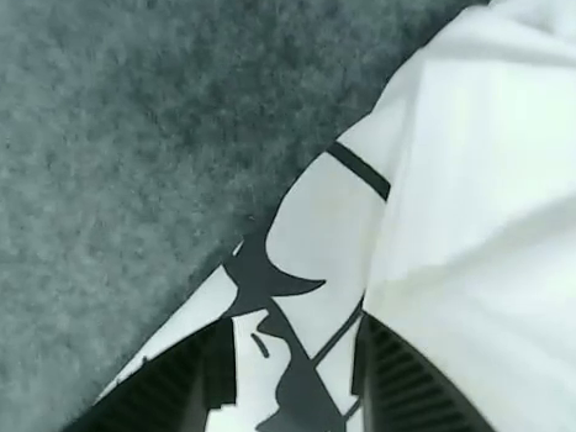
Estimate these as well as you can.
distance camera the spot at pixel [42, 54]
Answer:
18.9 cm.
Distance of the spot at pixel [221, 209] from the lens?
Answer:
18.7 cm.
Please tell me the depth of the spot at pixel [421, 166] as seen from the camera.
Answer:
15.7 cm.
